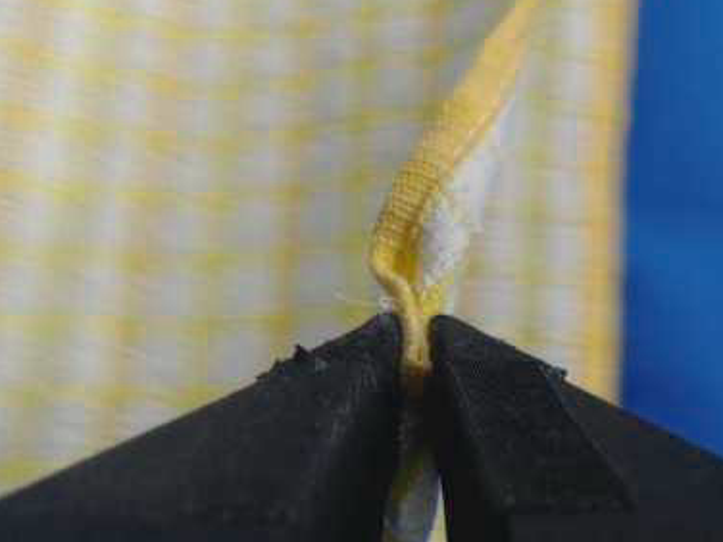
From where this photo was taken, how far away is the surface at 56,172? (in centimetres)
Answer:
22.4 centimetres
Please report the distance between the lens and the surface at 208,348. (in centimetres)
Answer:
21.9 centimetres
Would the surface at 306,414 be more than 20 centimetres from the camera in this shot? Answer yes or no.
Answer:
No
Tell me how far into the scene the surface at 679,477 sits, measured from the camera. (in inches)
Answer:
3.9 inches
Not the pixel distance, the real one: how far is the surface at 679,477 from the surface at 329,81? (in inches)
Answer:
6.2 inches
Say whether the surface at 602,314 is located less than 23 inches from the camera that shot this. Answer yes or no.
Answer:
Yes
